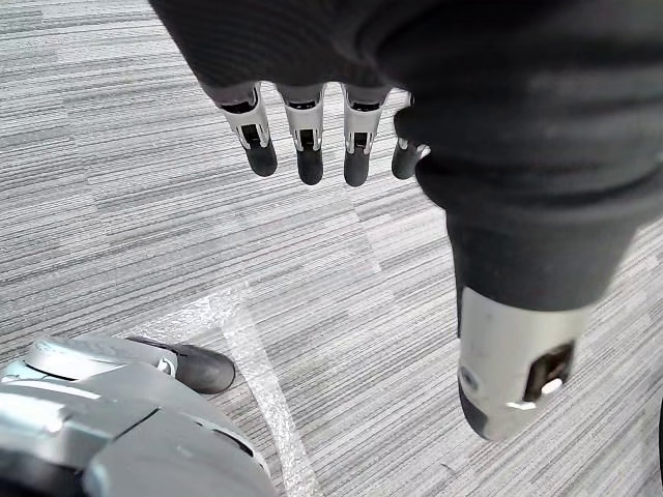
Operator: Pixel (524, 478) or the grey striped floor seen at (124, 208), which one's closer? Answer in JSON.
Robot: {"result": "grey striped floor seen at (124, 208)"}
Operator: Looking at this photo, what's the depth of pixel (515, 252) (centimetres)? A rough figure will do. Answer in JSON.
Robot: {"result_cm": 6}
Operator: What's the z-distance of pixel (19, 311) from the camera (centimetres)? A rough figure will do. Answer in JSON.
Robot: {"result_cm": 46}
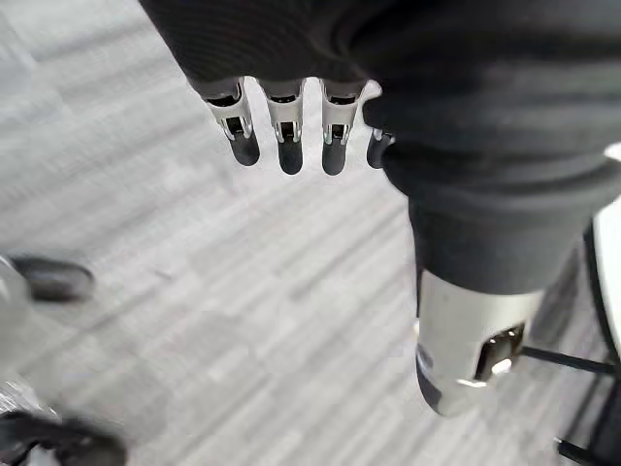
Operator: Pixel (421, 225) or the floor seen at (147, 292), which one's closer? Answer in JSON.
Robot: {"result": "pixel (421, 225)"}
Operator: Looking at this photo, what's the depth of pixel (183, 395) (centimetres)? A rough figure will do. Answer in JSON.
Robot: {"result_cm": 53}
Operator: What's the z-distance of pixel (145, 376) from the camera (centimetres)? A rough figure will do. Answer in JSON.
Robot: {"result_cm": 50}
